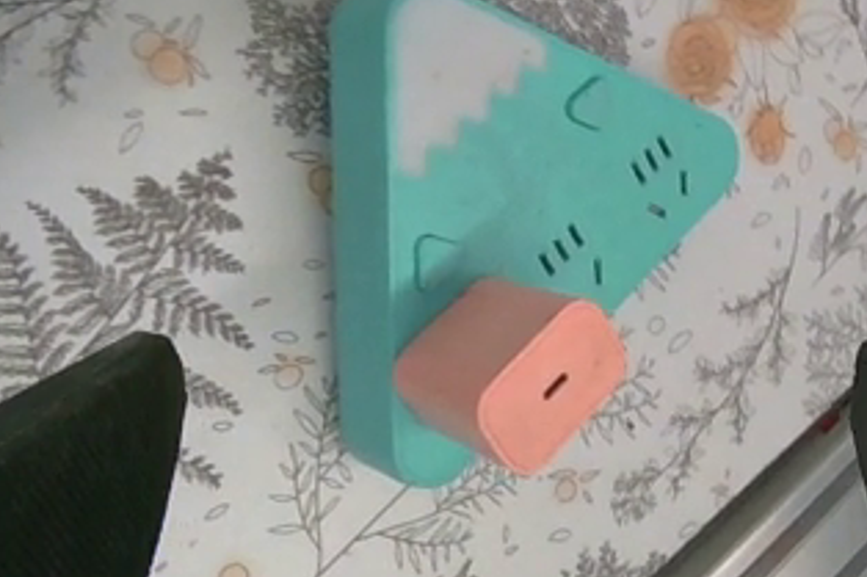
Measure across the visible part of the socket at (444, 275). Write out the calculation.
True span ≈ 12.6 cm
Endpoints: (357, 451), (562, 42)
Span in pixels = √((562 − 357)² + (451 − 42)²) = 457 px
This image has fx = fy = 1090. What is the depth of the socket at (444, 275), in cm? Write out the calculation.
Depth = focal length × true span ÷ span in pixels = 1090 × 12.6 ÷ 457 = 30.1 cm
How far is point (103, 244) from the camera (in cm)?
28.2
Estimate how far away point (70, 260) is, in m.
0.278
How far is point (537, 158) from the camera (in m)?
0.300
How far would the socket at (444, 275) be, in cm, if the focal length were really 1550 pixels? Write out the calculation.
Depth = focal length × true span ÷ span in pixels = 1550 × 12.6 ÷ 457 = 42.7 cm
